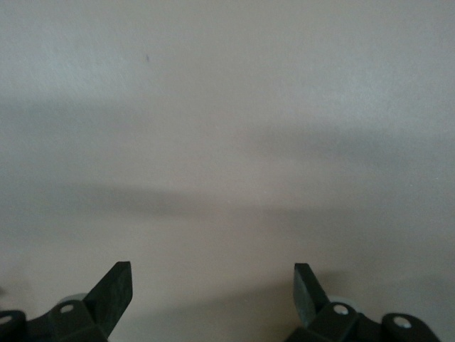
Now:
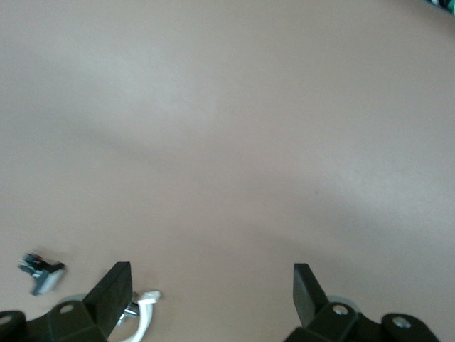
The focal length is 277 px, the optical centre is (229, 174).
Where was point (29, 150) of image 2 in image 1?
out of view
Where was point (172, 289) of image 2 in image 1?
[12, 279]
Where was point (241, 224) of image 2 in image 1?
[58, 151]
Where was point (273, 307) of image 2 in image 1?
[161, 254]
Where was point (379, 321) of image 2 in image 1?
on the gripper
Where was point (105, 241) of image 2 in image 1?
out of view
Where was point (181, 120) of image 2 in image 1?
out of view
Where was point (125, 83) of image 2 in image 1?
out of view
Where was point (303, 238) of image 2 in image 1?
[159, 139]
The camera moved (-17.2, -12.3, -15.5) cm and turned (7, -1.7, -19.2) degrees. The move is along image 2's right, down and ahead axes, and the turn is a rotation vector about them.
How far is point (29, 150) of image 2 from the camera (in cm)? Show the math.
In image 1: out of view, so can't triangulate
Estimated depth ~ 44.0 cm
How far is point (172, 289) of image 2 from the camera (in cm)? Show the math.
In image 1: (12, 279)
Lens distortion: small
Without the rotation = (12, 279) rotated by (-7, 1.7, 19.2) degrees = (-11, 237)
Parallax in x = -11 - 172 = -183 px
Pixels from centre = -11 - 229 = -240 px
Depth = (focal length * move right - pixels from centre * move ahead) / parallax = (277 * (-17.2) - (-240) * (-15.5)) / (-183) = (-4764.4 - 3720) / (-183) = -8484.4 / (-183) = 46.4 cm
